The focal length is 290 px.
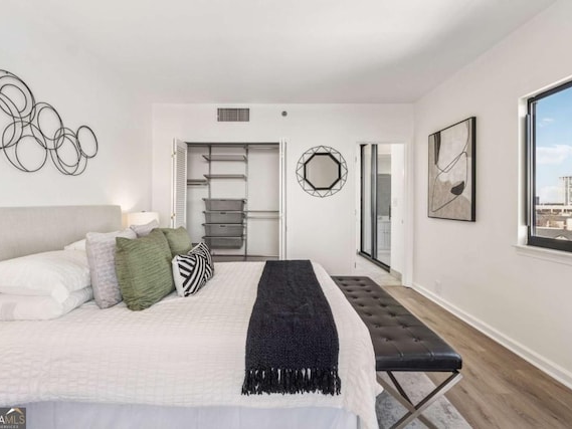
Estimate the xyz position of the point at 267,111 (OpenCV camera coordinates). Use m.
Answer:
(-0.25, -1.45, 4.01)

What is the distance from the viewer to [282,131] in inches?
159

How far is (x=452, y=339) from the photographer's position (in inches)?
100

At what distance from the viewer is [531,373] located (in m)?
2.04

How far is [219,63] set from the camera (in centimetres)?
285

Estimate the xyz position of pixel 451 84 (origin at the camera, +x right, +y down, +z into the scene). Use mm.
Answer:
(1824, -1425, 3162)

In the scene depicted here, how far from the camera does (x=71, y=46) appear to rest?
7.99 feet

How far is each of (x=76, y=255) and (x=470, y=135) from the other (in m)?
3.42

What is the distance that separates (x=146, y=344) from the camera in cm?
130

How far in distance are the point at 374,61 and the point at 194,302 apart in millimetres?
2706

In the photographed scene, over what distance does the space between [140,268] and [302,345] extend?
3.30ft

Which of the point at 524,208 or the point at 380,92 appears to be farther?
the point at 380,92

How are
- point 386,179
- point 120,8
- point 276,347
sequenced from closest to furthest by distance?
1. point 276,347
2. point 120,8
3. point 386,179

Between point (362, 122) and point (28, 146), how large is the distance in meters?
3.63

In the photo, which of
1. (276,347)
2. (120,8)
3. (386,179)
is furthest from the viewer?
(386,179)

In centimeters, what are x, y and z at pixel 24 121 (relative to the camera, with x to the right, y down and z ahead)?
(-184, -66, 200)

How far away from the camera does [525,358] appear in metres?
2.22

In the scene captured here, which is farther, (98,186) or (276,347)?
(98,186)

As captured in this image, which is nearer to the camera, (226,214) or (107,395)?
(107,395)

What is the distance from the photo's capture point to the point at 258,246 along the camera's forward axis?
4.65 metres

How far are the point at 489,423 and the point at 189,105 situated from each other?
438 cm

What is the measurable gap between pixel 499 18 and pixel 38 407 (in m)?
3.73

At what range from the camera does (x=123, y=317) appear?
4.78 ft
